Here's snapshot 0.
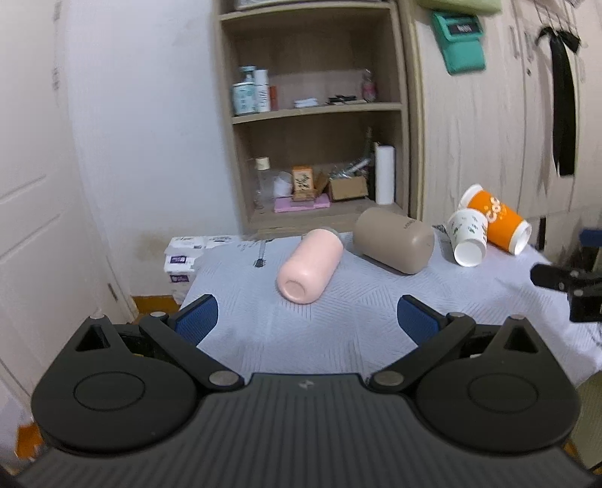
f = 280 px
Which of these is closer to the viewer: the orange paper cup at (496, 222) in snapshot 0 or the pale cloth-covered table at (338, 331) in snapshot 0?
The pale cloth-covered table.
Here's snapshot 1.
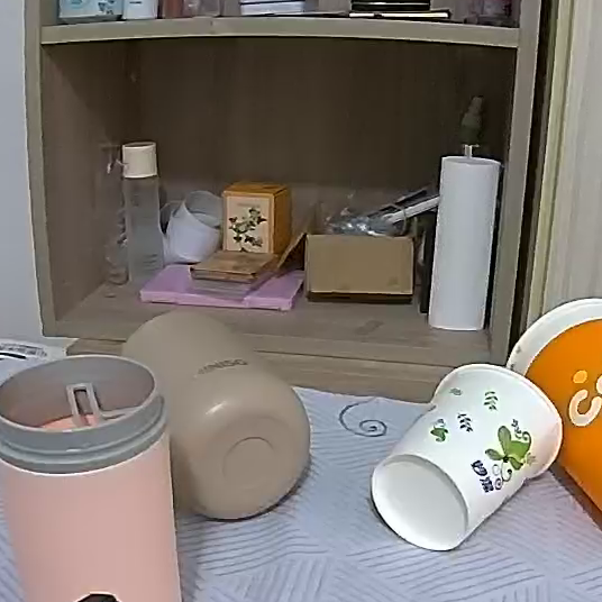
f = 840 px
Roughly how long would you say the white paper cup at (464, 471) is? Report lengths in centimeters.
Approximately 9.8 cm.
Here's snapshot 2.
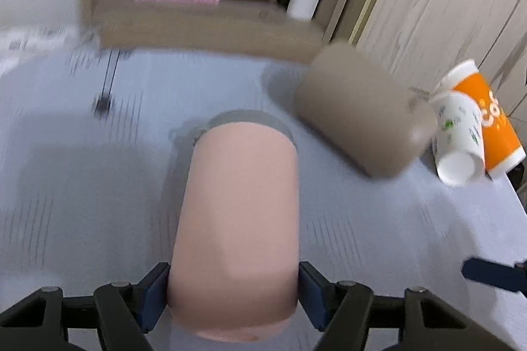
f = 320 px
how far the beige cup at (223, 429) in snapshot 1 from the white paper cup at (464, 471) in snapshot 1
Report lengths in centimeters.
Approximately 11.0 cm.
